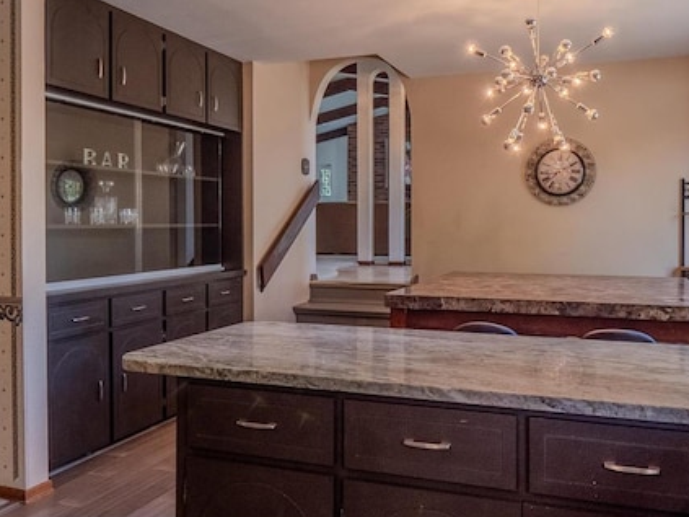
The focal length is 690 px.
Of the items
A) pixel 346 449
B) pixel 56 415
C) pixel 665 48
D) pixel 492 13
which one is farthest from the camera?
pixel 665 48

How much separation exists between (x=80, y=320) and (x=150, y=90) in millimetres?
1454

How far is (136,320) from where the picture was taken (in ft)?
13.1

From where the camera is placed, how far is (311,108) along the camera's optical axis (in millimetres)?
6274

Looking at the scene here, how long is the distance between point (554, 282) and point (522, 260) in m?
1.67

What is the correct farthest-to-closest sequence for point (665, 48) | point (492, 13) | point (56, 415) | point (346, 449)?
point (665, 48) → point (492, 13) → point (56, 415) → point (346, 449)

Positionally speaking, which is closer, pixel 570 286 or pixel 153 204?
pixel 570 286

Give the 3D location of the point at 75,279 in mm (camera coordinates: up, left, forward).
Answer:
(-118, 1501, 3806)

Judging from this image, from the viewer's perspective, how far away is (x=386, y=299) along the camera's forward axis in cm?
342

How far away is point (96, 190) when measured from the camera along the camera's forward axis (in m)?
4.08

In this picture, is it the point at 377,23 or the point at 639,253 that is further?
the point at 639,253

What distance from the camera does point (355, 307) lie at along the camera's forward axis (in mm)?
5886

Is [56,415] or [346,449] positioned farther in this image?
[56,415]

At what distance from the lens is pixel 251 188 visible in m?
5.25

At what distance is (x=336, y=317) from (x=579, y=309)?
2.86 meters

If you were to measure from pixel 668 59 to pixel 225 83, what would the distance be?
3.28 meters

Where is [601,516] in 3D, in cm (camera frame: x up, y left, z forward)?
(-54, -54, 150)

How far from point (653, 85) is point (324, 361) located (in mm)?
4503

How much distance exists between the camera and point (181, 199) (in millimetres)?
4898

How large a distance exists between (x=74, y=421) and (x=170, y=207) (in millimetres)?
1721

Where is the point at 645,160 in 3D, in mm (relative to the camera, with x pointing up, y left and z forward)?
(742, -2280, 5388)

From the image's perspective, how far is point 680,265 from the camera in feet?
17.5

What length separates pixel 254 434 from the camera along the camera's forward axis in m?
1.76
